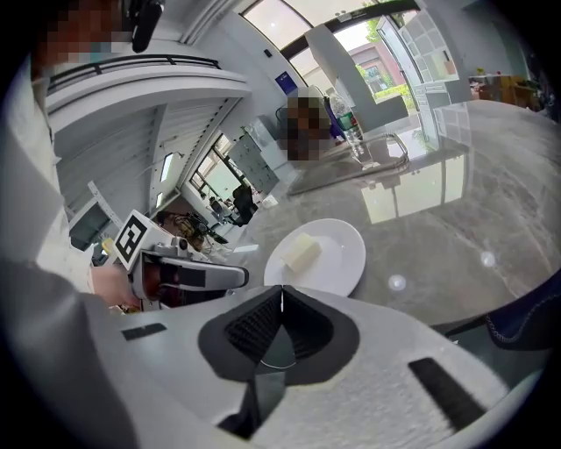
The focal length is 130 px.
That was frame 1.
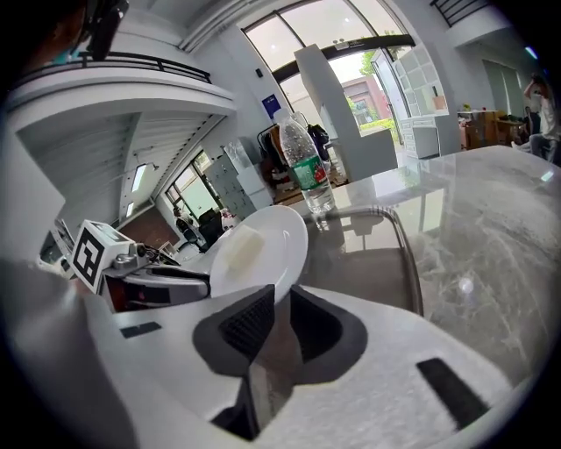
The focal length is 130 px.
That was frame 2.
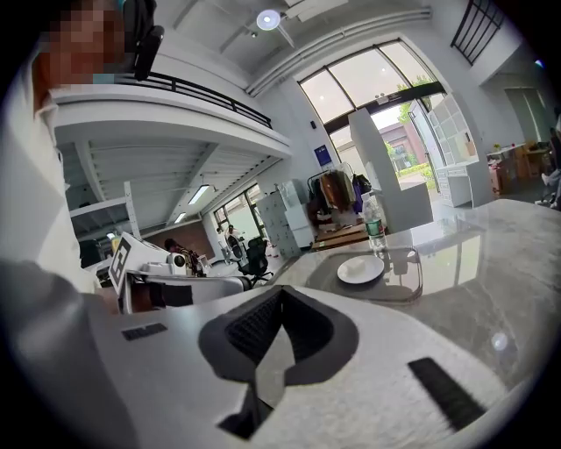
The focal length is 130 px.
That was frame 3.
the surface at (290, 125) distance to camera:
312 cm.
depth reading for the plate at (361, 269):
39 cm.
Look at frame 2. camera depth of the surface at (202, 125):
258 cm.
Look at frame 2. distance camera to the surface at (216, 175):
288 cm.
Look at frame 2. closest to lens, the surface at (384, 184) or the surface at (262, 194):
The surface at (384, 184).
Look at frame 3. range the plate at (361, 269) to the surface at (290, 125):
383 cm.
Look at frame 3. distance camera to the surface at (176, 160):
192 cm.
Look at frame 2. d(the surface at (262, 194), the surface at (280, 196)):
43 cm.
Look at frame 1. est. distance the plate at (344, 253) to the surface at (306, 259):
5 cm.
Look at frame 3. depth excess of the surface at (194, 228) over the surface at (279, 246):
158 cm.
